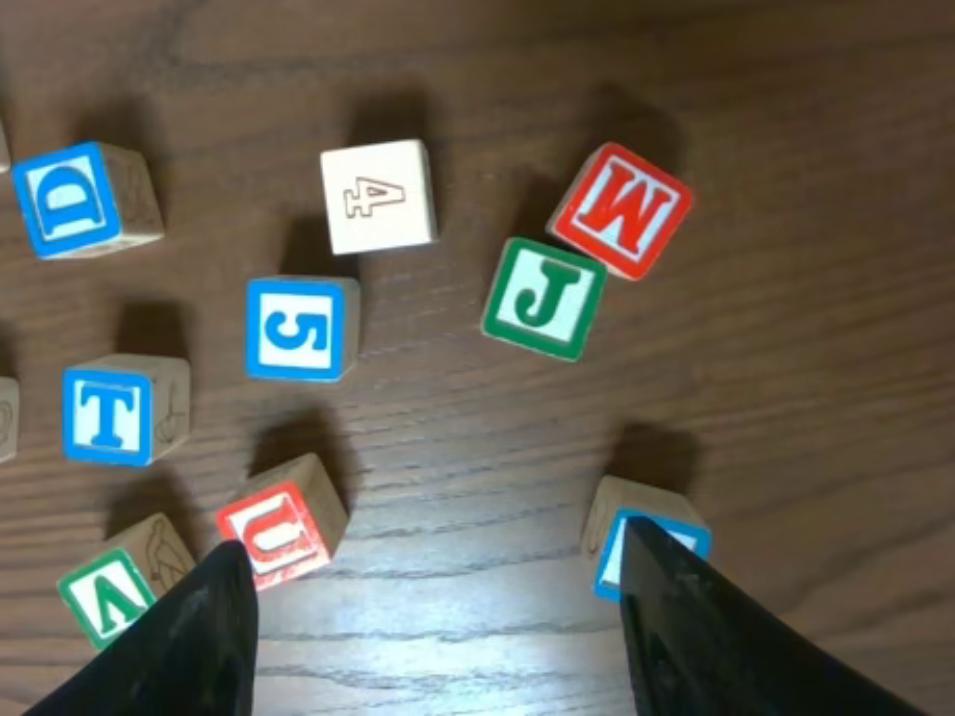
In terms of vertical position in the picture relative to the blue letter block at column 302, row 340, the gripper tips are further down.
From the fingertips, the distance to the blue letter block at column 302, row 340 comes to 121 mm.
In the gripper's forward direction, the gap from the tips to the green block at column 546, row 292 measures 113 mm.
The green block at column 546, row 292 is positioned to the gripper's right.
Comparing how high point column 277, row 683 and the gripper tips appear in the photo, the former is lower.
